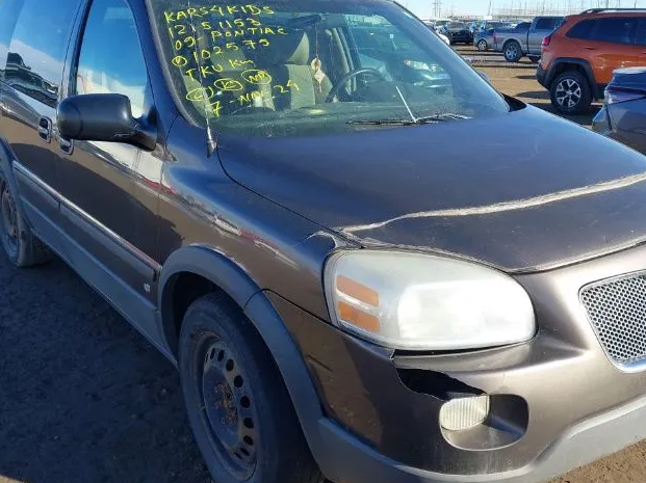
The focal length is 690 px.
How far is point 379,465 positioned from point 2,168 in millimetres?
3816

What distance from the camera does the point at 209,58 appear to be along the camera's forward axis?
286 cm

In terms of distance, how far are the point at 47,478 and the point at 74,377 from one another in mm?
777

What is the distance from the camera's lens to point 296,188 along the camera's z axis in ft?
7.30

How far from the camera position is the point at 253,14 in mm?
3139

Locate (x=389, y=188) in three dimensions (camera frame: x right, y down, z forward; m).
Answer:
(0.21, -0.17, 2.19)

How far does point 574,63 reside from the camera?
39.3 feet

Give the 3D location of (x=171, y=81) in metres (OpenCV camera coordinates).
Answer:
(-0.61, -0.64, 2.77)

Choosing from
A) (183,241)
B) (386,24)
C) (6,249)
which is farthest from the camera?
(6,249)

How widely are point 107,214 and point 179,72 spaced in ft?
2.65

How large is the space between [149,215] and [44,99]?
150 centimetres

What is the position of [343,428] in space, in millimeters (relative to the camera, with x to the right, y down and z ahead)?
(60, 528, 1967)

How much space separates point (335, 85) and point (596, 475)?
1.93 meters

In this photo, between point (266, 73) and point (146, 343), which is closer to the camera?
point (266, 73)

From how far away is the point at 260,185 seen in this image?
2.30 metres

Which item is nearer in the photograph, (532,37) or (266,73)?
(266,73)

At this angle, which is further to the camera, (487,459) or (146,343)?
(146,343)

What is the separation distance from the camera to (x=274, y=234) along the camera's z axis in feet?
6.97

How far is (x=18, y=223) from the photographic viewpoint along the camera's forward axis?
477 cm

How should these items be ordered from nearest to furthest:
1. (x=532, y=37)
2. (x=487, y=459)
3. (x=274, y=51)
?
(x=487, y=459) < (x=274, y=51) < (x=532, y=37)

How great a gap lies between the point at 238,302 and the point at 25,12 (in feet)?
10.5

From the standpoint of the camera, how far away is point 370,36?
346cm

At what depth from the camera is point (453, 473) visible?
6.07 ft
